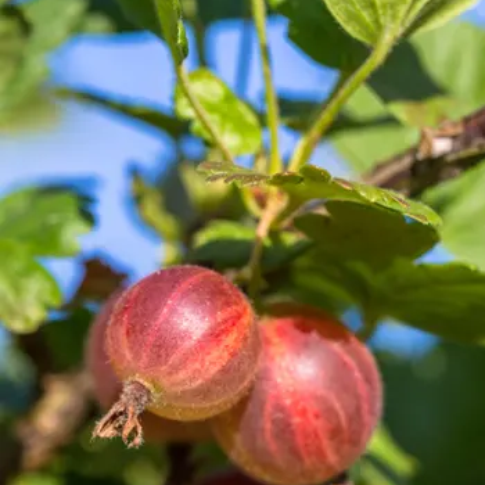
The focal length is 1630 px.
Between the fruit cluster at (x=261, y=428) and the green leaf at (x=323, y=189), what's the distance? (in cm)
2.4 centimeters
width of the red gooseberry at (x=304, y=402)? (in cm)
1.7 centimeters
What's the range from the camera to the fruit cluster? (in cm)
15.6 centimeters
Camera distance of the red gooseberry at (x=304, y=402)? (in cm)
15.6 centimeters
